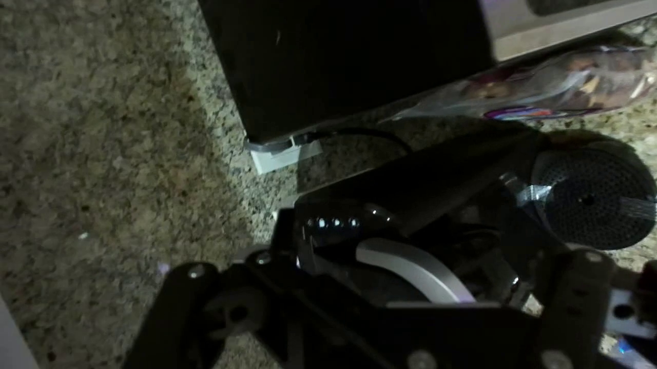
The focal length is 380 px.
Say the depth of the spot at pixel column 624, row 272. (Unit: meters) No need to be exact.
about 0.12 m
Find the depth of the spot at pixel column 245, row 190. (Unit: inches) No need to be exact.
about 21 in
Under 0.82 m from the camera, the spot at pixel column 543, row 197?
yes
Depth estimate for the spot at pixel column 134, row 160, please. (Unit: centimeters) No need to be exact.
about 46 cm
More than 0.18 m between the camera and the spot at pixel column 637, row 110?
yes
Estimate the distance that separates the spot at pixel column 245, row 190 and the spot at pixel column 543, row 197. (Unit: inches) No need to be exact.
about 15 in
